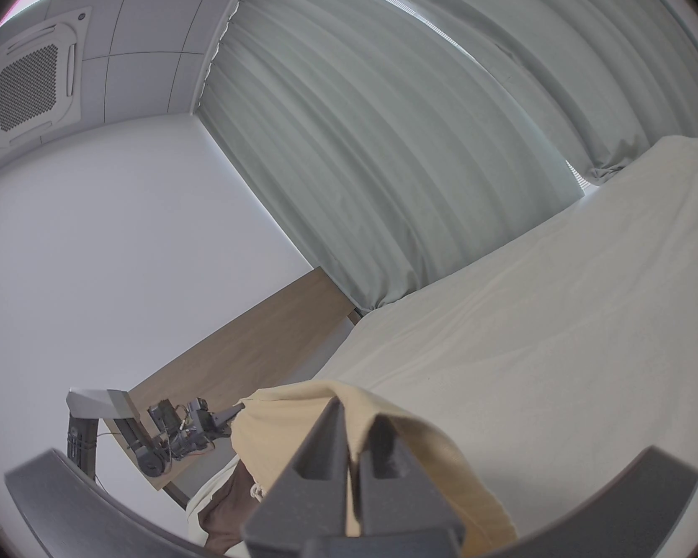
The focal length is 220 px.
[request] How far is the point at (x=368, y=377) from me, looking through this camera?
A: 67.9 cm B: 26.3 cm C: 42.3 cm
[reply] A
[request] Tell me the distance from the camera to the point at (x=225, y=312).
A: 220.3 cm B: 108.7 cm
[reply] B
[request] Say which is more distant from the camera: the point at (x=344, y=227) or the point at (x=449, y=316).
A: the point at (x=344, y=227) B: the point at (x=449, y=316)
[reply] A
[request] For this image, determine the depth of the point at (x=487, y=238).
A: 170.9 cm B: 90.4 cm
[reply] B
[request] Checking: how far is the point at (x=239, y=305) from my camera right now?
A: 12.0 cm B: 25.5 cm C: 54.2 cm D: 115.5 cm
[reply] D
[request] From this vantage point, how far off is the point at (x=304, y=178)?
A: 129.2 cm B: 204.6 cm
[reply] A
